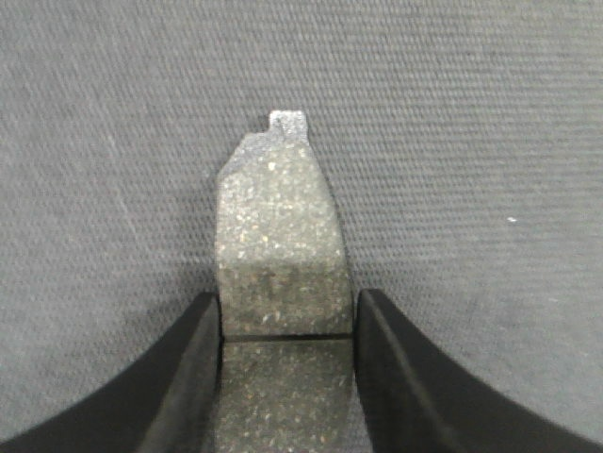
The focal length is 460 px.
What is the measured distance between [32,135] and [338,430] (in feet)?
0.377

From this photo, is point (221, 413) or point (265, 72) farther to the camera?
point (265, 72)

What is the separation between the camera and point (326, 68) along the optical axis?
0.472ft

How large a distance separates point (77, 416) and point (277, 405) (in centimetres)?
6.0

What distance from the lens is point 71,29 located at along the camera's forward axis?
13.4cm

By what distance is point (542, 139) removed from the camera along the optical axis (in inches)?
6.04

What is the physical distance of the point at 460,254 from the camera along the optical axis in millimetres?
151

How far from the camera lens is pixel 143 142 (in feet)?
0.451

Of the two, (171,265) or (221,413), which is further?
(171,265)

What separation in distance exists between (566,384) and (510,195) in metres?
0.067

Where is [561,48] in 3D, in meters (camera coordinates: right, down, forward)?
(0.088, -0.051, 0.153)

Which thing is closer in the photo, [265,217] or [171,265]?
[265,217]

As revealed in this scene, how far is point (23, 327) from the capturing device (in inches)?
5.32

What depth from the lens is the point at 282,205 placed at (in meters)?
0.119

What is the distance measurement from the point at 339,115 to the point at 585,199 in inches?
3.44

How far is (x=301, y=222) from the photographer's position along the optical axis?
0.384 feet

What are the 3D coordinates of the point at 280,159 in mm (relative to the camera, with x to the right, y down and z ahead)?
(-3, -12, 123)

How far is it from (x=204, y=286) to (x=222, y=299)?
0.026m

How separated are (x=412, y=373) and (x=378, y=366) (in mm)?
19

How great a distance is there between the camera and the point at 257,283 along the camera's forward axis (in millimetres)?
116

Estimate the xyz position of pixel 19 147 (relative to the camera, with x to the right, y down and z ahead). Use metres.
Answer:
(-0.077, -0.016, 0.133)
